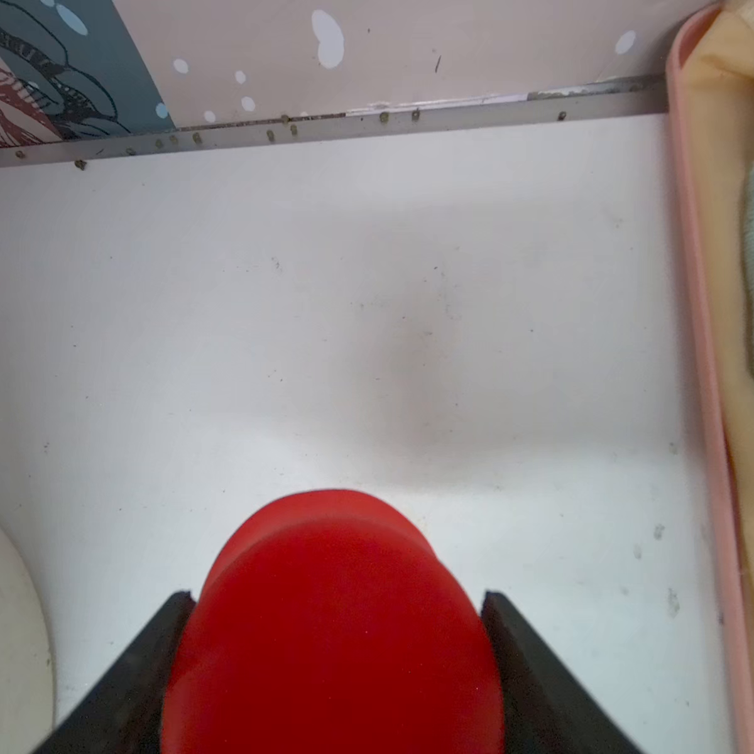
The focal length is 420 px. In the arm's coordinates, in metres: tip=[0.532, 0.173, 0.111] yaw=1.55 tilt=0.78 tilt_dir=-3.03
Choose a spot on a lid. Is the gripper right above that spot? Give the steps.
Lid: pixel (318, 659)
Spot straight below the gripper: (336, 614)
Error right in the image ~ -0.001 m
Error up in the image ~ -0.003 m
Image right, in the arm's axes = (cos(yaw), sin(yaw)) = (cos(1.55), sin(1.55)) = (0.021, 1.000)
Image up, in the arm's axes = (-sin(yaw), cos(yaw)) = (-1.000, 0.021)
Move = error right * image right + error up * image up = -0.001 * (0.021, 1.000) + (-0.003) * (-1.000, 0.021) = (0.003, -0.001) m
Target = tip + move = (0.532, 0.173) + (0.003, -0.001) = (0.535, 0.172) m
Distance to move = sqrt(0.003**2 + (-0.001)**2) = 0.003 m
Lined up (within 0.02 m)? 0.003 < 0.02, so yes
